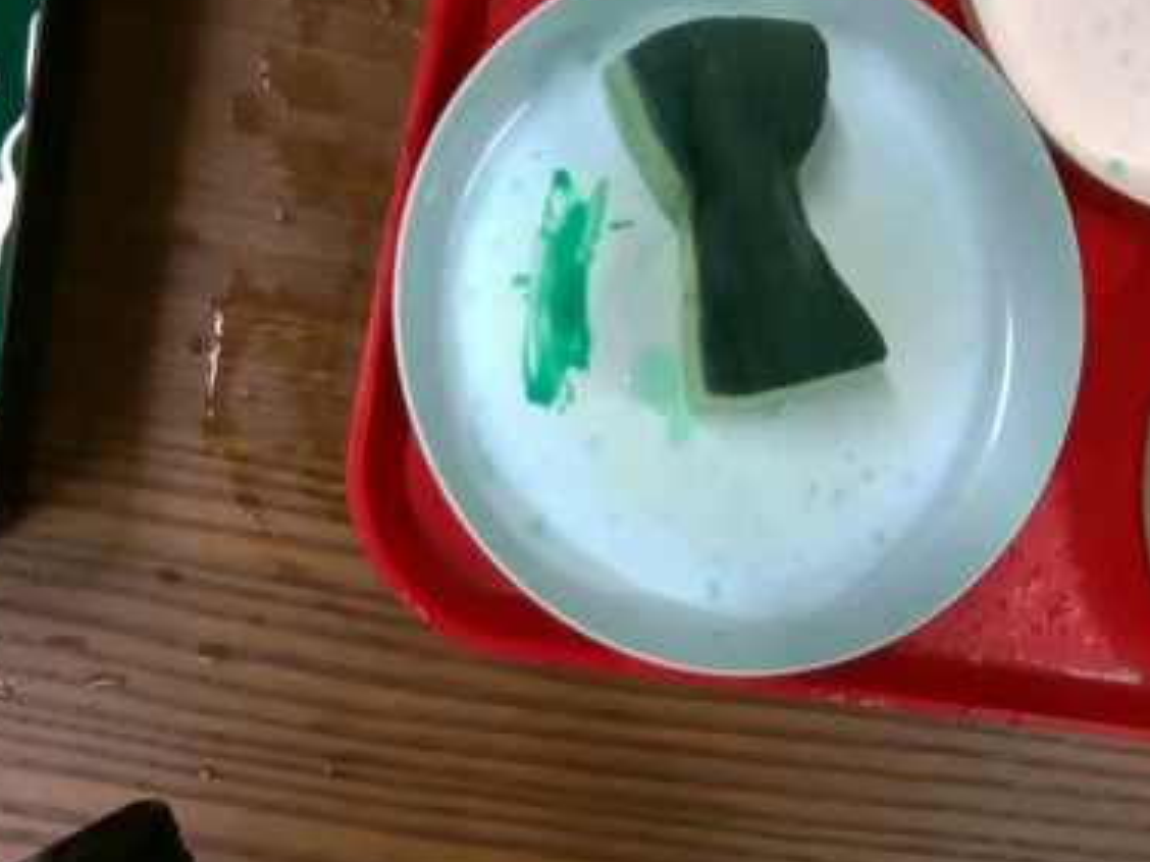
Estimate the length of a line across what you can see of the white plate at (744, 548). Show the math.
Real size ≈ 18.2 cm
Edge pixels: (396, 313), (1081, 313)
Apparent size = 1081 − 396 = 685 px
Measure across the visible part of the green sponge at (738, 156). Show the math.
Real size ≈ 9.0 cm
Edge pixels: (702, 18), (802, 393)
Apparent size = √((802 − 702)² + (393 − 18)²) = 388 px
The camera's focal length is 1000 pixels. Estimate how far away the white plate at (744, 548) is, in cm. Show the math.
Distance = focal length × real size / apparent size = 1000 × 18.2 / 685 = 26.6 cm
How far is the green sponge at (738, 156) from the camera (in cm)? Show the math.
Distance = focal length × real size / apparent size = 1000 × 9.0 / 388 = 23.2 cm
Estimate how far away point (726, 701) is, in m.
0.282
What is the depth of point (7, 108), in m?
0.222
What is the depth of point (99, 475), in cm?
23.7
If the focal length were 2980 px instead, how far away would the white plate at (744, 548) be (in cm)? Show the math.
Distance = focal length × real size / apparent size = 2980 × 18.2 / 685 = 79.2 cm
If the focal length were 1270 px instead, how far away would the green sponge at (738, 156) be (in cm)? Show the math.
Distance = focal length × real size / apparent size = 1270 × 9.0 / 388 = 29.5 cm
